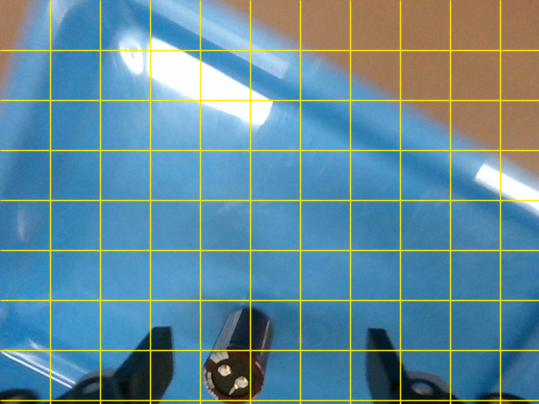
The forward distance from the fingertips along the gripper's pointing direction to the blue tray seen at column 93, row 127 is 5.1 cm.
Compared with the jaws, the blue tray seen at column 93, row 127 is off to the left.
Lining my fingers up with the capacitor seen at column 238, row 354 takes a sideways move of 1.4 cm to the left.
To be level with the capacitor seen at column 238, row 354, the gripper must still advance 1.0 cm.
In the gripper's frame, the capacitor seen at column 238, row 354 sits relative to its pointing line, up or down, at 0.5 cm down.
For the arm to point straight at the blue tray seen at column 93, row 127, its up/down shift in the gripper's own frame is 10.2 cm up.
